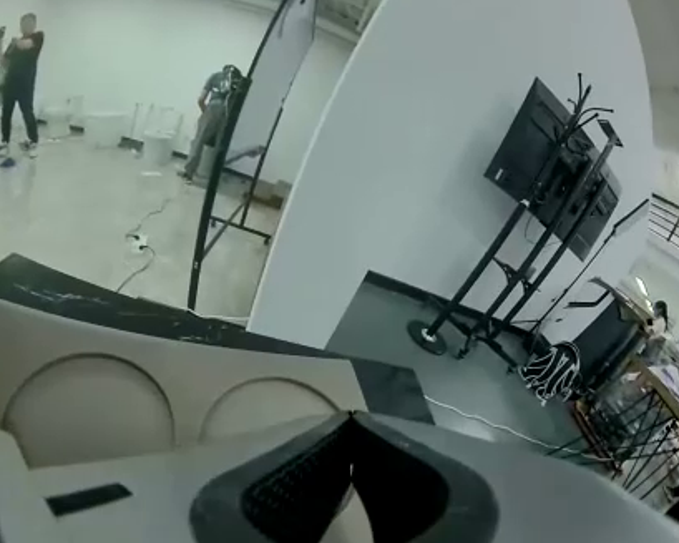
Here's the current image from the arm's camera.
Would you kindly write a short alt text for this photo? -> A tilted wide-angle view from a gripper shows a bright indoor space with white walls, black stands and people in the background.
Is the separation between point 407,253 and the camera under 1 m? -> No.
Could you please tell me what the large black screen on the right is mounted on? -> A black metal stand
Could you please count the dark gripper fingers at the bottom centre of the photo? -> Two
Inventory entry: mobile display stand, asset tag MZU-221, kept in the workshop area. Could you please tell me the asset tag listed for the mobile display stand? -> The asset tag listed for the mobile display stand is MZU-221.
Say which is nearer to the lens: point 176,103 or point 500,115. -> point 500,115
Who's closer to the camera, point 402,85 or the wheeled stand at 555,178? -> point 402,85
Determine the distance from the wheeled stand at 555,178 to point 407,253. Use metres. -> 1.06
